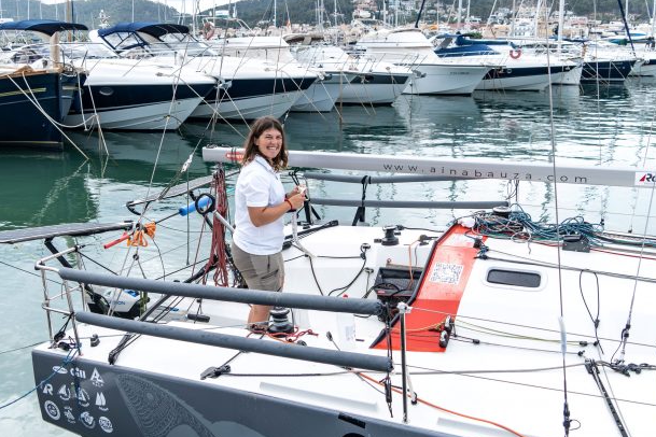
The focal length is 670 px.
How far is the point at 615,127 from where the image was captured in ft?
68.5

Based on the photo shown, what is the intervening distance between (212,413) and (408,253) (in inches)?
87.2

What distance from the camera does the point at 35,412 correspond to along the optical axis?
4.94m

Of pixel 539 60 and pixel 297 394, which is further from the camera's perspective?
pixel 539 60

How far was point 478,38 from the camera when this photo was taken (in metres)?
38.0

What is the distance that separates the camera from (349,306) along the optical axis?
295 centimetres

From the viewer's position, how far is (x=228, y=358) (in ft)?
12.4

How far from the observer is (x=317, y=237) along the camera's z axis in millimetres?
5611

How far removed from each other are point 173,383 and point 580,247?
284 cm

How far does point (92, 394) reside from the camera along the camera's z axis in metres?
3.80

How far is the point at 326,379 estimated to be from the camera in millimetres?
3484

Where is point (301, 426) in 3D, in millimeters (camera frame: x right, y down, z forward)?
(-133, 1027, 3289)

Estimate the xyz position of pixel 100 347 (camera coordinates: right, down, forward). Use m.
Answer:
(-1.34, 0.76, 3.94)

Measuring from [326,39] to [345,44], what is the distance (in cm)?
217

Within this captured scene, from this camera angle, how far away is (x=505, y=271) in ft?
14.1

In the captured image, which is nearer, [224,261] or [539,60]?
[224,261]

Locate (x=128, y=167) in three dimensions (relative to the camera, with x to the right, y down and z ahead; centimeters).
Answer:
(-447, -115, 1502)

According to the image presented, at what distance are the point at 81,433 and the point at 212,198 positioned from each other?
1.79m

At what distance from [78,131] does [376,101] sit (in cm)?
1253

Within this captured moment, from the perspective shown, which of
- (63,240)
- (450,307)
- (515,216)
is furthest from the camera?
(63,240)

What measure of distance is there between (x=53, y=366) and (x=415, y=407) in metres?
2.10

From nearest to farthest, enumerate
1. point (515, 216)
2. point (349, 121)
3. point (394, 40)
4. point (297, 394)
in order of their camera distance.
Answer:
point (297, 394)
point (515, 216)
point (349, 121)
point (394, 40)

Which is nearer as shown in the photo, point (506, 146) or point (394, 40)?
point (506, 146)
